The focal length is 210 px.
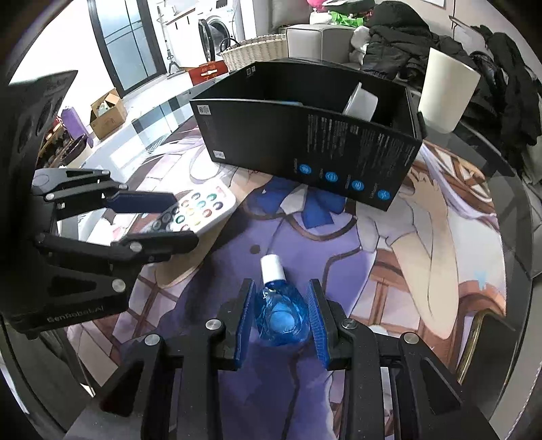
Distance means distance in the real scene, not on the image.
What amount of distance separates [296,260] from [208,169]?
0.128 metres

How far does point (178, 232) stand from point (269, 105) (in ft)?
0.339

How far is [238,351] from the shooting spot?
0.067m

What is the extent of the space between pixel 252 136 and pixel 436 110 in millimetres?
279

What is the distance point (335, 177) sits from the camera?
0.151 metres

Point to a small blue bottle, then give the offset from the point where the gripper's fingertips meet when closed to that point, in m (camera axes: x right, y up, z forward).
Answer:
(279, 311), offset (-0.002, -0.006, -0.019)

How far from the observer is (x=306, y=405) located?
0.094m

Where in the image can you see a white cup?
(446, 91)

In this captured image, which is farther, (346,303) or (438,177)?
(438,177)

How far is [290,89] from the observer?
0.661 ft

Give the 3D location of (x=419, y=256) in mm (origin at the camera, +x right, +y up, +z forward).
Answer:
(107, -17, 135)

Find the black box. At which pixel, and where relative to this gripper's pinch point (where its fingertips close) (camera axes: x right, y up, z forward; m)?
[305, 142], offset (0.016, 0.101, 0.005)

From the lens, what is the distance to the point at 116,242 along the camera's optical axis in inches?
3.67

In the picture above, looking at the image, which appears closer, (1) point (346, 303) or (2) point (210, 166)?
(1) point (346, 303)

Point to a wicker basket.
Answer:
(254, 50)

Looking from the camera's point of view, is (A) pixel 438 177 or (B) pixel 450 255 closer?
(B) pixel 450 255

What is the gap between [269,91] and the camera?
0.211 meters

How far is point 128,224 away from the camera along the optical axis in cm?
16.7

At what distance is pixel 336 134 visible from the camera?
0.118 meters

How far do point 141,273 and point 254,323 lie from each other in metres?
0.104

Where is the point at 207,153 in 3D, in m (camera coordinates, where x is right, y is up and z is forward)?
(-0.080, 0.089, 0.206)
